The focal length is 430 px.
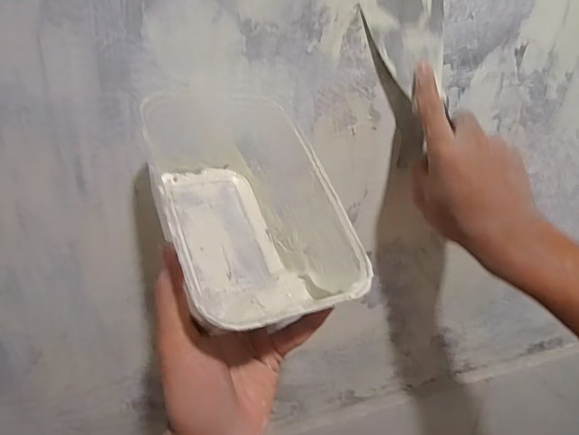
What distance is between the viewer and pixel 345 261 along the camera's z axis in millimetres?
288

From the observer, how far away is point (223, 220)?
338 millimetres

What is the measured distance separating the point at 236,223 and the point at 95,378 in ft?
0.84

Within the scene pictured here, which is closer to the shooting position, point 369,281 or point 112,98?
point 369,281

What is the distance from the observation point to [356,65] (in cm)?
37.8

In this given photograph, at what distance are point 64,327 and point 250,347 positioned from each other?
0.22 metres

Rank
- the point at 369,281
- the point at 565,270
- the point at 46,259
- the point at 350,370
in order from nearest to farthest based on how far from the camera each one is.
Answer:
the point at 369,281 < the point at 565,270 < the point at 46,259 < the point at 350,370

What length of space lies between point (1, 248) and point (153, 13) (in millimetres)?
237

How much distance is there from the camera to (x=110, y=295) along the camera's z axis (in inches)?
16.13

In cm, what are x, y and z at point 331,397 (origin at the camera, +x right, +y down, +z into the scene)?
(5.7, 24.7, 59.0)

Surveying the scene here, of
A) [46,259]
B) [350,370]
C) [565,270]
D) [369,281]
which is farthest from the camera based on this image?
[350,370]

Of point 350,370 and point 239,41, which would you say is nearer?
point 239,41

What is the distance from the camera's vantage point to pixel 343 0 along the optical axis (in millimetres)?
350

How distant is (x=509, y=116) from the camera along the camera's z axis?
1.475 feet

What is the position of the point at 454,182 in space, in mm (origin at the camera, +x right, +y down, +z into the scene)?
(131, -28, 342)

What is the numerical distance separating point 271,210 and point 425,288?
0.28 metres

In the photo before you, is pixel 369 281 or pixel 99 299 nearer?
pixel 369 281

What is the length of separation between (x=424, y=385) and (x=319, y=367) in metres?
0.18

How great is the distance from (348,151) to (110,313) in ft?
0.92

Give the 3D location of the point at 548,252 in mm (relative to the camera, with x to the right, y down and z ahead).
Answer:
(195, 26, 327)

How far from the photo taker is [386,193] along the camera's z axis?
452 mm

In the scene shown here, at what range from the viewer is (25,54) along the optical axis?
1.004 feet

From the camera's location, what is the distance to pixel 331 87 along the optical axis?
1.255ft
